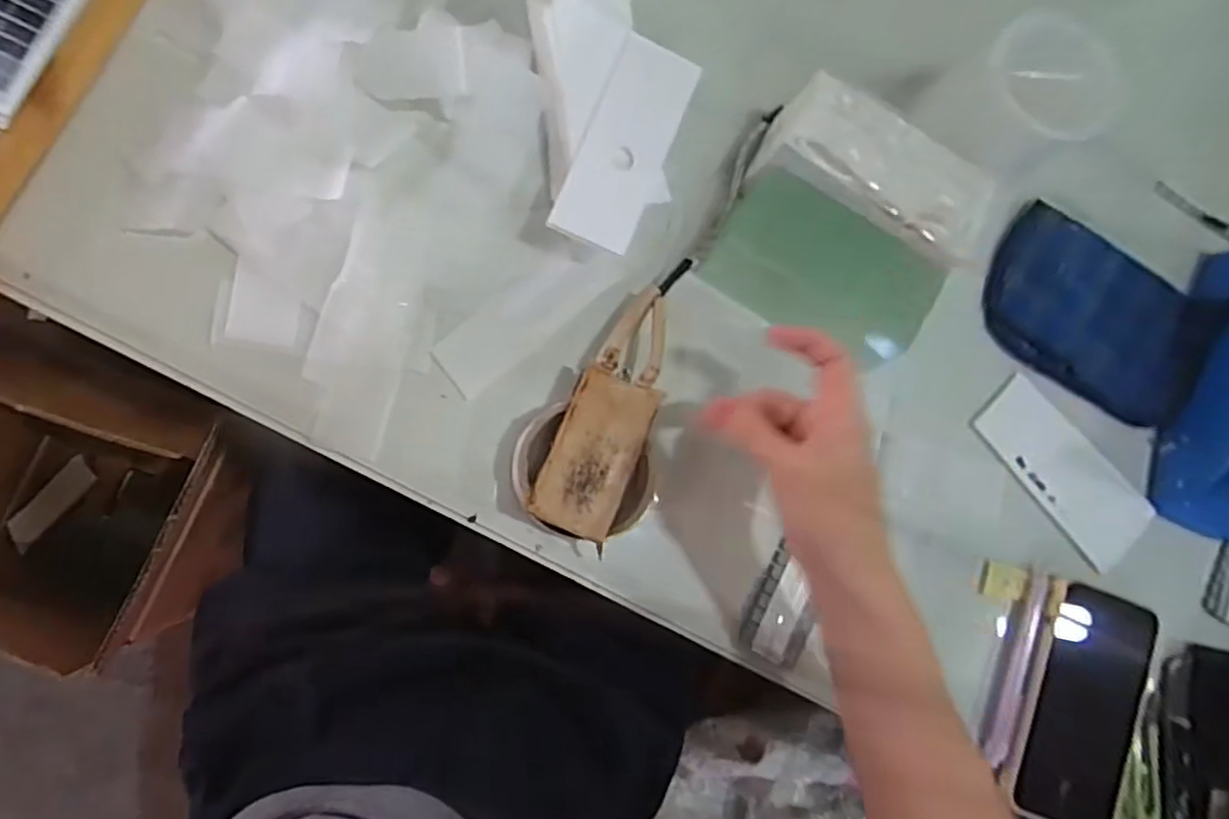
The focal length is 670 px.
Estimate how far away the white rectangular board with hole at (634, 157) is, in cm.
43.5
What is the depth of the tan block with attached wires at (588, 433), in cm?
43.3
